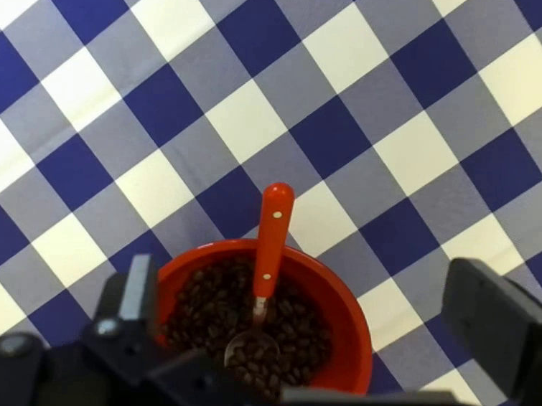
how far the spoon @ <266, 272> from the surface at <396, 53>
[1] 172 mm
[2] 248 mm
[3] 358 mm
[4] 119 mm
1

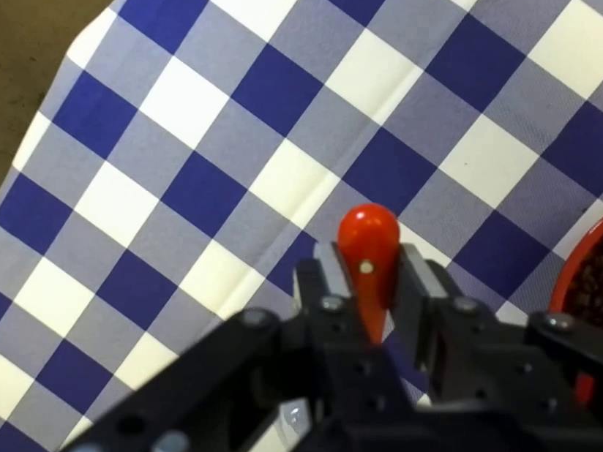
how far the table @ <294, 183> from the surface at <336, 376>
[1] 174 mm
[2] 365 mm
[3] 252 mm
3

